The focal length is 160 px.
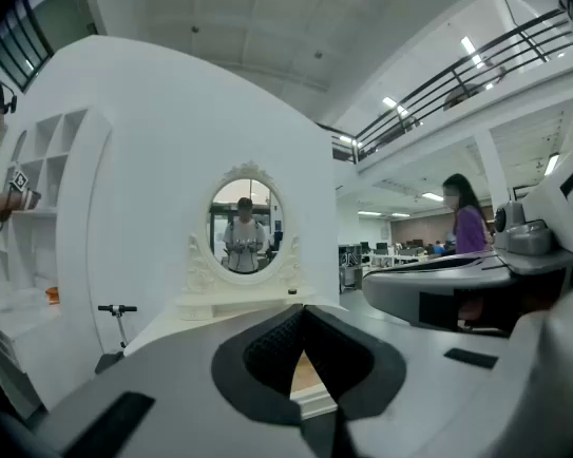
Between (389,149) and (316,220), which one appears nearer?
(316,220)

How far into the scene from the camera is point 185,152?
2.666 feet

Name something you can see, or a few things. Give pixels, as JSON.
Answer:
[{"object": "mirror", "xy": [244, 224]}]

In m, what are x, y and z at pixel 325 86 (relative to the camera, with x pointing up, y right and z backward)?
(3.759, 0.942, -3.217)

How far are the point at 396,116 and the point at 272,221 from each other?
3383 mm

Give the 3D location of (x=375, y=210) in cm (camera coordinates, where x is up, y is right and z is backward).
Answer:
(60.1, 287.8, -468.8)

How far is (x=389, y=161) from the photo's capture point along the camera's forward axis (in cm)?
244.4

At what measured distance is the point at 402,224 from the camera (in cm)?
495.4

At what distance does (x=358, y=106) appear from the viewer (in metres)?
3.30

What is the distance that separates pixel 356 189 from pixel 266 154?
10.601 feet

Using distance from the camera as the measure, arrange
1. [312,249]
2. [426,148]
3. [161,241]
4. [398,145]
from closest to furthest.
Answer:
[161,241]
[312,249]
[426,148]
[398,145]

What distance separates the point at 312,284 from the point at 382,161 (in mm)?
2836

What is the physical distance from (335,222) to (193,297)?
3.344 feet

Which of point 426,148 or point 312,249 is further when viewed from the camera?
point 426,148

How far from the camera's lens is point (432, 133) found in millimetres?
1581

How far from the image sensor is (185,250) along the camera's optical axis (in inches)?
30.82

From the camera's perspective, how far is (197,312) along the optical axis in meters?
0.67

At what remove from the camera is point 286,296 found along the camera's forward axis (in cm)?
81.6
